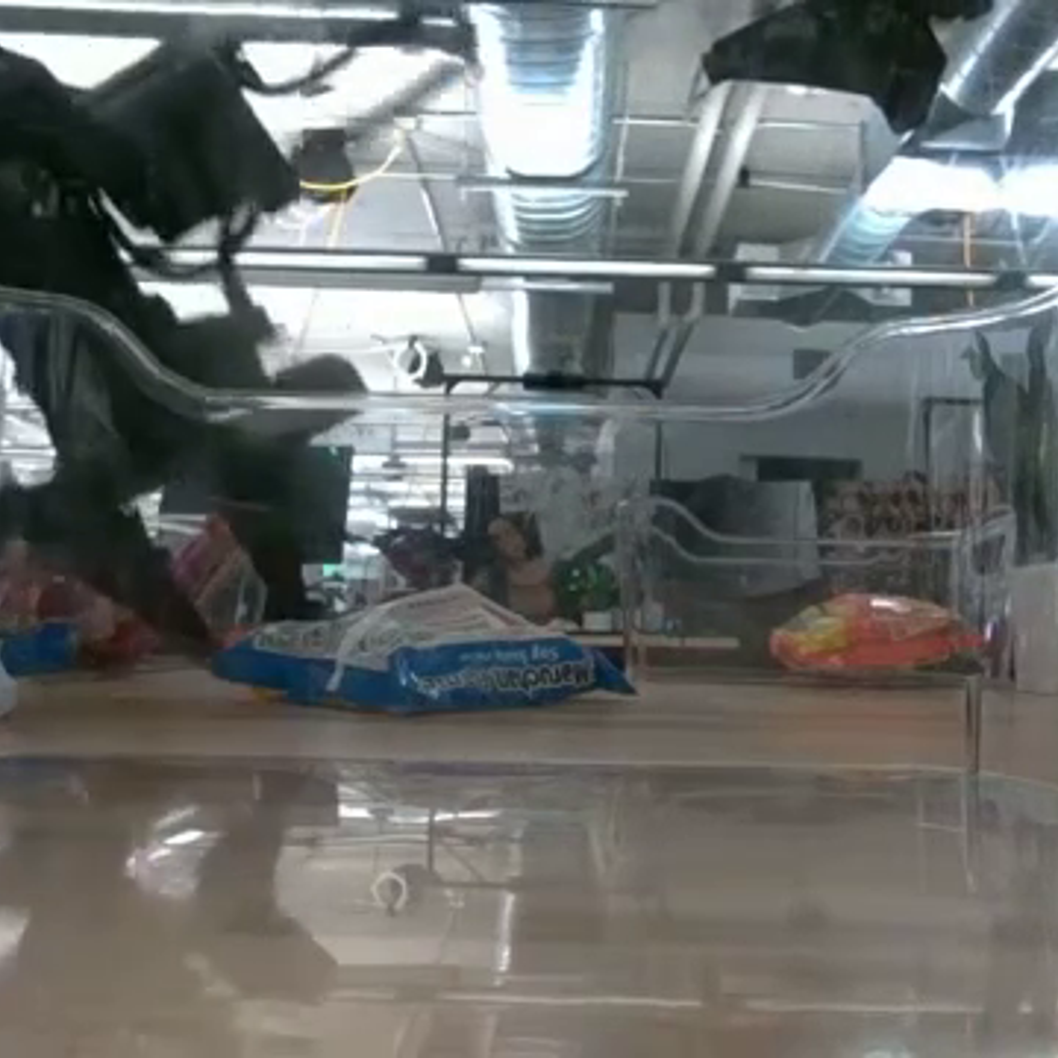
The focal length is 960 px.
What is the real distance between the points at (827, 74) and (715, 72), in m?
0.045
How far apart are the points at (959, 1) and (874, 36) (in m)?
0.035
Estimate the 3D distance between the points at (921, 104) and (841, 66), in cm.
5.2
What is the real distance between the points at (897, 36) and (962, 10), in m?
0.045
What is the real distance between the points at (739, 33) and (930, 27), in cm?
8.3
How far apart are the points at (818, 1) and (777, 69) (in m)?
0.036
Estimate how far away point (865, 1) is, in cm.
39.2
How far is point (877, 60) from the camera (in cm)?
38.2
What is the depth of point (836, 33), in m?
0.386
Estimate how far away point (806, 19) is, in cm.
38.8
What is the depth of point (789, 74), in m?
0.387
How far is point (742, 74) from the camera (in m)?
0.389
